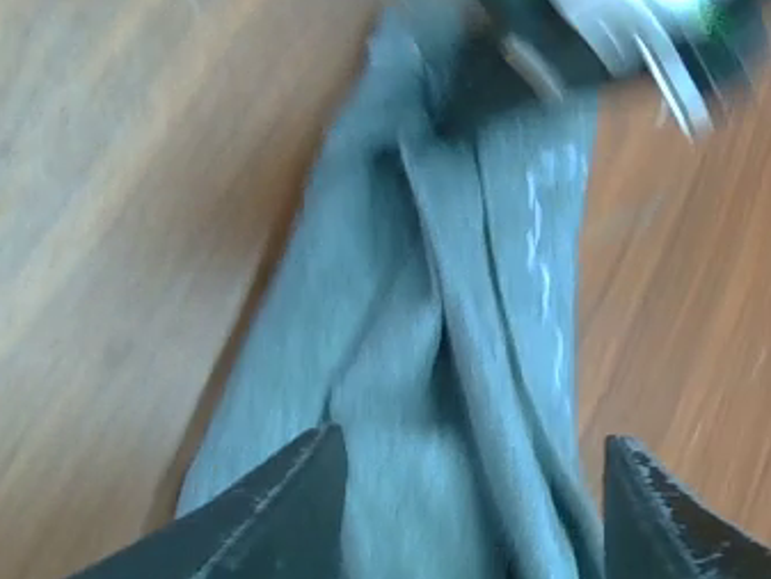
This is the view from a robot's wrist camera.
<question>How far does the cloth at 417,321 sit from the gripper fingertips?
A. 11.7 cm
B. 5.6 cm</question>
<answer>A.</answer>
